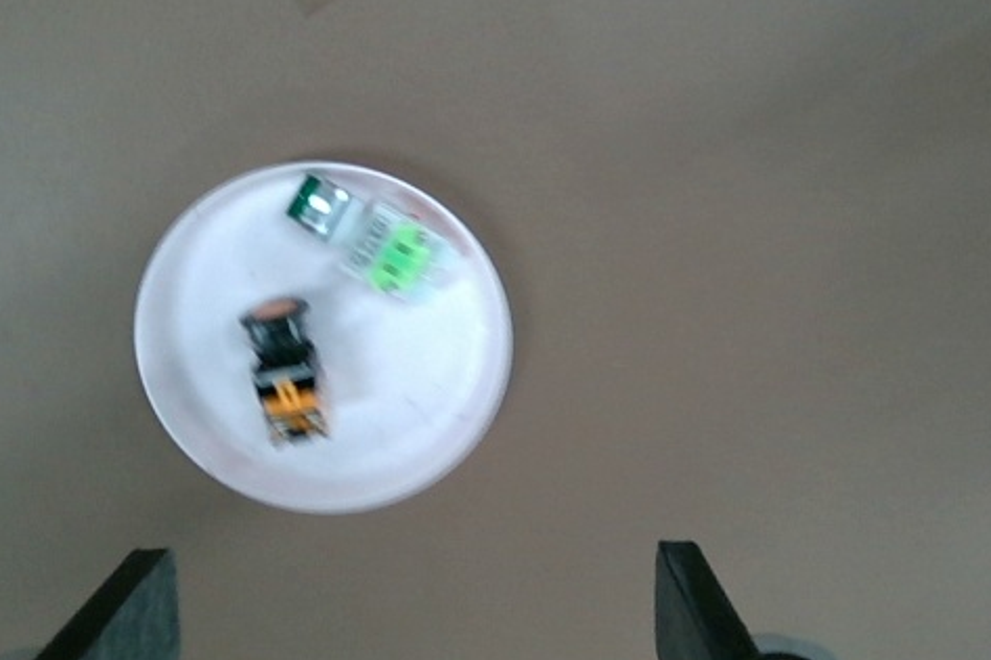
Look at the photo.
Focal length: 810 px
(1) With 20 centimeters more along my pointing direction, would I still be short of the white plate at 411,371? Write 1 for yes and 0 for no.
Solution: 1
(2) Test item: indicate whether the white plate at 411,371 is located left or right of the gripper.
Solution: Left!
